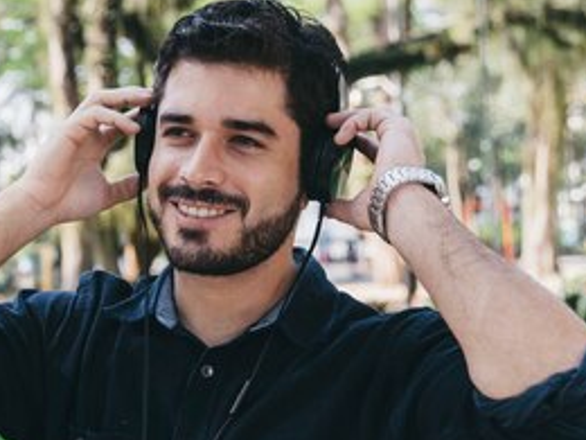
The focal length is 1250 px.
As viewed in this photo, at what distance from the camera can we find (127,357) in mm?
1713

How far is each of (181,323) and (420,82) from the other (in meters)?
29.7

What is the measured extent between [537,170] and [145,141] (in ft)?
72.0

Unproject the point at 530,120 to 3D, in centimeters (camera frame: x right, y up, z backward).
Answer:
(373, 155, -2061)

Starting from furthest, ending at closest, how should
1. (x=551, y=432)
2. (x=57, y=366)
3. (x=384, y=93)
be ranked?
(x=384, y=93) → (x=57, y=366) → (x=551, y=432)

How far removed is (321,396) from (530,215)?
22733 mm

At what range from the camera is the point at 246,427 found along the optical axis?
159 cm

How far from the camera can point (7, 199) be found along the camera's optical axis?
5.66ft

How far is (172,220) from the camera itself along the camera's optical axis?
1614mm

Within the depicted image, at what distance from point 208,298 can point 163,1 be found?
11.6 metres

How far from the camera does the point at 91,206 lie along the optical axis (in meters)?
1.81

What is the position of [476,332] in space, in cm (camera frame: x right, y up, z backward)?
(21, -13, -149)

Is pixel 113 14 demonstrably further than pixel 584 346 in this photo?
Yes

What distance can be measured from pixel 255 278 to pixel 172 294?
14 cm

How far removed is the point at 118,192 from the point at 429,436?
1.95 ft

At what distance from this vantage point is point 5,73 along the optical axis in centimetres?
2907

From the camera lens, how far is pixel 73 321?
180 centimetres

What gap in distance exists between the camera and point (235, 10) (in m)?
1.66

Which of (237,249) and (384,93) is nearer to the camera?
(237,249)

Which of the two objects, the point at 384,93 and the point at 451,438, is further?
the point at 384,93

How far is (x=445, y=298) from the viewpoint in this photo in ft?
5.00

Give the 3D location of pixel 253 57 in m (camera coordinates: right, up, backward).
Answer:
(-0.05, 0.21, -1.64)

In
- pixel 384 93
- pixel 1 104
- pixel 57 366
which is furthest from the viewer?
pixel 1 104
